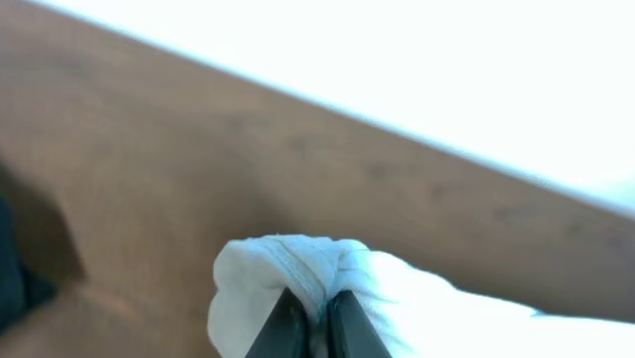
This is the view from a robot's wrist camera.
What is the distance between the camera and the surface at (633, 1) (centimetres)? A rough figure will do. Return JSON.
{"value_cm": 43}
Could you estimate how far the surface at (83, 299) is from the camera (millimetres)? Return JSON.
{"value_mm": 327}
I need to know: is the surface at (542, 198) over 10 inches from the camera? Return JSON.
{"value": true}
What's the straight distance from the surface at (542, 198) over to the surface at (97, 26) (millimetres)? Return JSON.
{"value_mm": 702}
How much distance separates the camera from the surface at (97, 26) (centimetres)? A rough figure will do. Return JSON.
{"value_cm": 51}
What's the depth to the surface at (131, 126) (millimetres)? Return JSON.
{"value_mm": 440}
